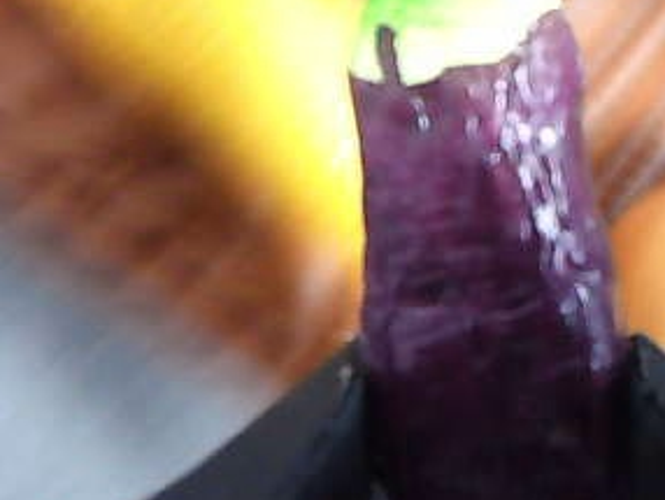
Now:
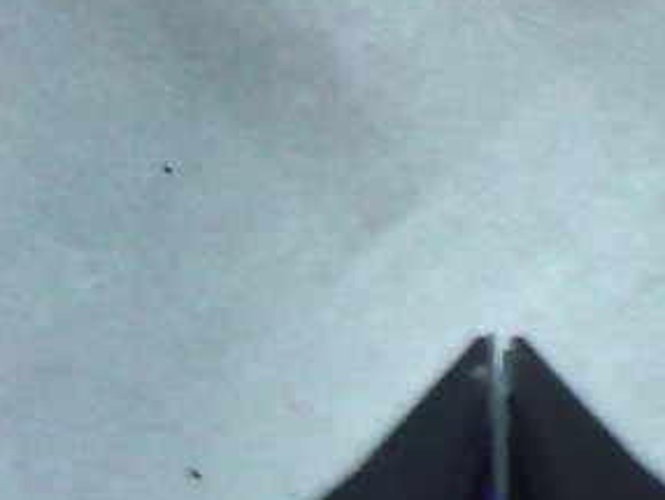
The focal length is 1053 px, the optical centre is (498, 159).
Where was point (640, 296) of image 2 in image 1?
out of view
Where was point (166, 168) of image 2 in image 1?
out of view
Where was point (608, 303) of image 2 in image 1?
out of view
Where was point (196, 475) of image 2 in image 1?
out of view
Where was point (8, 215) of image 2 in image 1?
out of view
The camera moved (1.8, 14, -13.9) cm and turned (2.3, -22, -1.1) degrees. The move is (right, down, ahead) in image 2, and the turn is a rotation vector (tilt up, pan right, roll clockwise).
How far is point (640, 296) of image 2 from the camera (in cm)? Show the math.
Match in image 1: out of view, so can't triangulate
Depth ≈ 43.7 cm
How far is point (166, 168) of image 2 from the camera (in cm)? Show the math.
Match in image 1: out of view, so can't triangulate
Depth ≈ 43.5 cm
